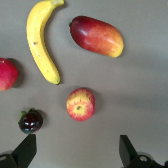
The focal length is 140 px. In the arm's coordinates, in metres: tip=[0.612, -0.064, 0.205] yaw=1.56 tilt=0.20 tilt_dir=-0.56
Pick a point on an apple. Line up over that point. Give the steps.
Apple: pixel (80, 104)
Where the gripper would land: (89, 98)
Error right in the picture: about -0.018 m
Error up in the picture: about -0.011 m
Picture right, in the arm's axes = (cos(yaw), sin(yaw)) = (cos(1.56), sin(1.56)) = (0.011, 1.000)
Picture up, in the arm's axes = (-sin(yaw), cos(yaw)) = (-1.000, 0.011)
Move = error right * picture right + error up * picture up = -0.018 * (0.011, 1.000) + (-0.011) * (-1.000, 0.011) = (0.011, -0.018) m
Goal = tip + move = (0.612, -0.064) + (0.011, -0.018) = (0.623, -0.082) m
Distance to move = sqrt(0.011^2 + (-0.018)^2) = 0.021 m
Lined up before the move (within 0.02 m)? 0.021 >= 0.02, so no
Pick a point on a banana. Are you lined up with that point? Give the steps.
Banana: pixel (38, 34)
Where the gripper would land: (89, 98)
Error right in the picture: about -0.112 m
Error up in the picture: about 0.141 m
Picture right, in the arm's axes = (cos(yaw), sin(yaw)) = (cos(1.56), sin(1.56)) = (0.011, 1.000)
Picture up, in the arm's axes = (-sin(yaw), cos(yaw)) = (-1.000, 0.011)
Move = error right * picture right + error up * picture up = -0.112 * (0.011, 1.000) + 0.141 * (-1.000, 0.011) = (-0.142, -0.110) m
Goal = tip + move = (0.612, -0.064) + (-0.142, -0.110) = (0.470, -0.174) m
Distance to move = sqrt((-0.142)^2 + (-0.110)^2) = 0.180 m
Lined up (within 0.02 m)? 0.180 >= 0.02, so no
